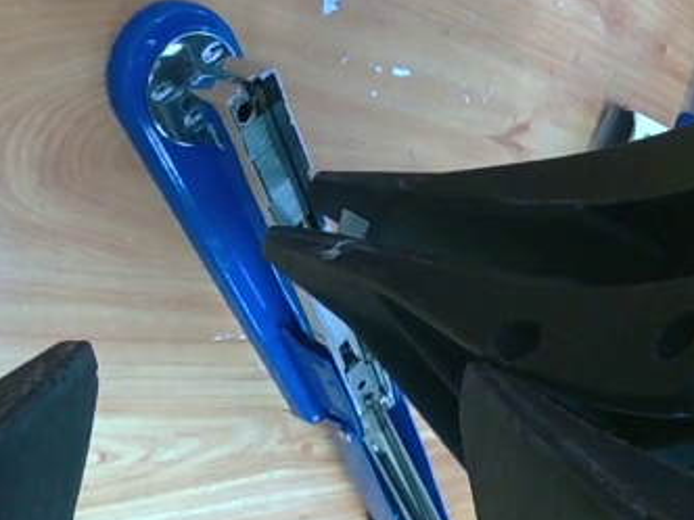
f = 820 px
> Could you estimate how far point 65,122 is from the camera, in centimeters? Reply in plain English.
Along the camera's viewing axis, point 65,122 is 19.2 centimeters out.
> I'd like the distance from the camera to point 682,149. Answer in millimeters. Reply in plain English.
The z-distance from the camera to point 682,149 is 141 millimeters.
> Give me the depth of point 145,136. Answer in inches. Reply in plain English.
From where the picture was taken, point 145,136 is about 7.9 inches away.
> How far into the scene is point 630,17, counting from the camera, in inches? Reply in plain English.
The range from the camera to point 630,17 is 14.1 inches.
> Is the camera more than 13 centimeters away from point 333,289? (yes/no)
Yes
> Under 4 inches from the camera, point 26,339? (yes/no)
No
